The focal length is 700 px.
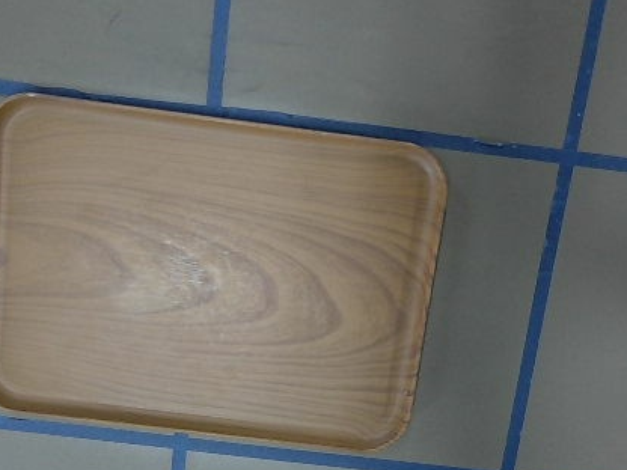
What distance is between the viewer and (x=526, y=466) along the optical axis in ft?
1.694

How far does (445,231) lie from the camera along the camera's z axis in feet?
1.598

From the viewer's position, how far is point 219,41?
46.8 cm

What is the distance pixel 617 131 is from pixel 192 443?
1.230ft

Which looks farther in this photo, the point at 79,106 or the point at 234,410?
the point at 234,410

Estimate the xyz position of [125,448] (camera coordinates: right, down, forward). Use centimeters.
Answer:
(-13.8, 15.8, 51.6)

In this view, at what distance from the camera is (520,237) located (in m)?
0.487

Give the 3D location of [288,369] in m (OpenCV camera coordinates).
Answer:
(-0.018, 0.098, 0.504)

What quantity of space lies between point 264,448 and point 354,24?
1.010 ft

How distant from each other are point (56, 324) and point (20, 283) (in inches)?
1.48

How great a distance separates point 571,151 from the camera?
47.7 centimetres

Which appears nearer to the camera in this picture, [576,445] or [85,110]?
[85,110]

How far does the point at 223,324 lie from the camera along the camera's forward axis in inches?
19.63

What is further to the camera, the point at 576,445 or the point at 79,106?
the point at 576,445

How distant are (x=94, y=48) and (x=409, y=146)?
219 mm

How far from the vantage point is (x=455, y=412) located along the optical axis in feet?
1.672

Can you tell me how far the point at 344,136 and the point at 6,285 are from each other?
258mm

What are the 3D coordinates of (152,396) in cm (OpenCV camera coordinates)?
(-11.6, 11.8, 50.8)

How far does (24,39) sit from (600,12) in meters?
0.381

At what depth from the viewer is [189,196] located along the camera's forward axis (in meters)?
0.484

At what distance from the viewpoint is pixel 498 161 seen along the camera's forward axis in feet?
1.571
